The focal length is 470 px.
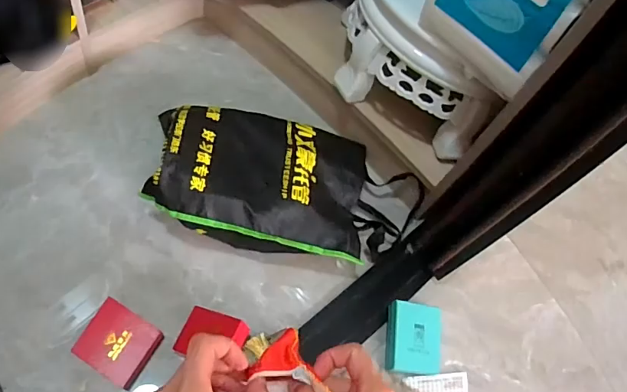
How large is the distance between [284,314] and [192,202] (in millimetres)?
217

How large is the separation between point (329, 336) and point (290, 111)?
411 mm

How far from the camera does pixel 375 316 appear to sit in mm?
688

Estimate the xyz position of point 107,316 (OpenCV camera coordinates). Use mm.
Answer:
(-278, 157, 579)

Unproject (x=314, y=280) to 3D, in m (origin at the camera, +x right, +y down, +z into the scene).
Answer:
(0.002, 0.126, 0.700)

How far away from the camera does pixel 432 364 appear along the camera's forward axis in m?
0.646

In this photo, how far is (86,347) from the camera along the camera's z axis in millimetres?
558

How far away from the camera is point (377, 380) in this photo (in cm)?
32.5

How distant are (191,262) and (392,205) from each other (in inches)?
13.74

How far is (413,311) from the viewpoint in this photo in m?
0.675

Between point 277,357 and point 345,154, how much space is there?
0.462 m

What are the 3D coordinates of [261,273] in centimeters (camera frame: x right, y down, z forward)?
(-7.7, 11.4, 68.6)

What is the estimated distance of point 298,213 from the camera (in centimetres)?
63.4

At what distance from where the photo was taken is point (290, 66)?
83.0 cm

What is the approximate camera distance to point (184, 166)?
23.33 inches

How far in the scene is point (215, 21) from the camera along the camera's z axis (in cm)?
93.1
